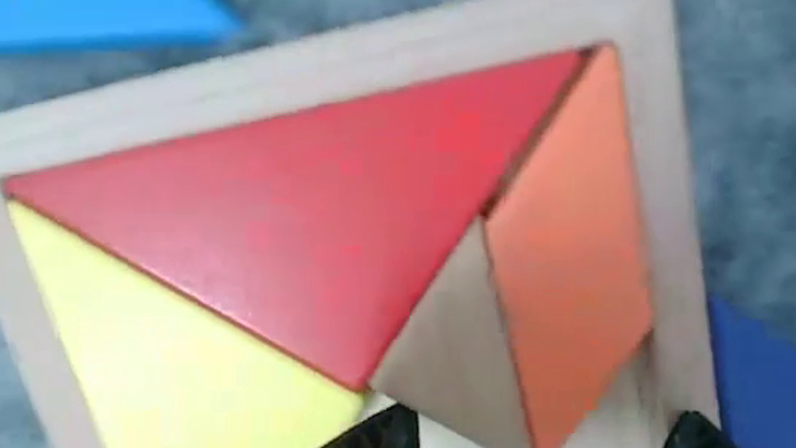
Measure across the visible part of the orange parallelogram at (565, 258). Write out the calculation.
Physical span ≈ 2.8 cm
Endpoints: (491, 270), (645, 247)
Span in the image = √((645 - 491)² + (270 - 247)²) = 156 px
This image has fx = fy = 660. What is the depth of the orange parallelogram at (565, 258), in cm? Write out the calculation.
Depth = focal length × physical span / span in the image = 660 × 2.8 / 156 = 11.8 cm
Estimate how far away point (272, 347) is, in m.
0.122
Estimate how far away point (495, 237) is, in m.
0.118
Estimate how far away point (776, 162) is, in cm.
11.8
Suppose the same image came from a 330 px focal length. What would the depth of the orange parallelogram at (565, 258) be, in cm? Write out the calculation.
Depth = focal length × physical span / span in the image = 330 × 2.8 / 156 = 5.9 cm
